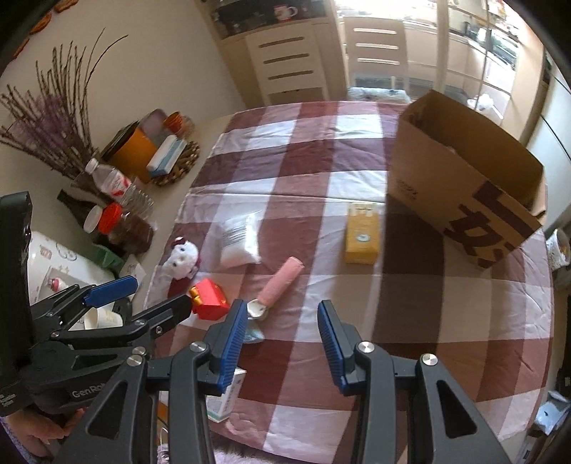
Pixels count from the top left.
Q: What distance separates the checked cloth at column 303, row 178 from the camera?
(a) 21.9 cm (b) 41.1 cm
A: (b)
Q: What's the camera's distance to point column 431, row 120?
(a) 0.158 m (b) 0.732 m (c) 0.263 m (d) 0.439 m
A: (c)
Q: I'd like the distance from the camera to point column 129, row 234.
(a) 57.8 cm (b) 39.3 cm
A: (b)
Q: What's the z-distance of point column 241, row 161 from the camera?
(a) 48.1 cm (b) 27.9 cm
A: (a)
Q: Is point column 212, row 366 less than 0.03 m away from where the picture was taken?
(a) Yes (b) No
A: (b)
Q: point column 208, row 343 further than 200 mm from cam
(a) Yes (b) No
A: (b)
